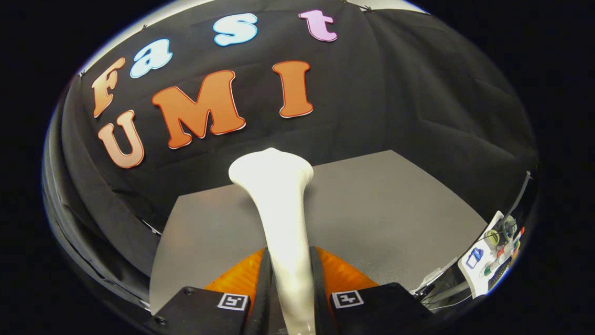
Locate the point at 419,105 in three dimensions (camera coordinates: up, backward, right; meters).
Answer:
(0.438, -0.765, 0.719)

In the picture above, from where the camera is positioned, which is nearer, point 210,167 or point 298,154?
point 210,167

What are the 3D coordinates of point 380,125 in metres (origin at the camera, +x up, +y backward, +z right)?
(0.336, -1.049, 0.564)

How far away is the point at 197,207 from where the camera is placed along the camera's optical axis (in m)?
0.260

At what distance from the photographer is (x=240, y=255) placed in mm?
179

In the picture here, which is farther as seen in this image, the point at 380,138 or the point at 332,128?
the point at 380,138

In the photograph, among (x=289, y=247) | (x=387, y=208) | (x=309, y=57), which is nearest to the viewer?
(x=289, y=247)

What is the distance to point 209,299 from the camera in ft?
0.165

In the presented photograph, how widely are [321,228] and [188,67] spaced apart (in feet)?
2.737

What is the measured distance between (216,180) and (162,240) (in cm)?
65.9

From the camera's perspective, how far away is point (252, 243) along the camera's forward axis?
0.197m

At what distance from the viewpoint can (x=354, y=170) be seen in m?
0.338

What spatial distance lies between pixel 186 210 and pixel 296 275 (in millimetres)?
247

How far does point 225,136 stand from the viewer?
0.737 m

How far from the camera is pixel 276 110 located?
2.581ft

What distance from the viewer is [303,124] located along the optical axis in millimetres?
882

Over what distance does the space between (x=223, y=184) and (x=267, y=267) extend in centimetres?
82.6

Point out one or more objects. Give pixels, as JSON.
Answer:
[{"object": "garment steamer", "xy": [281, 217]}]
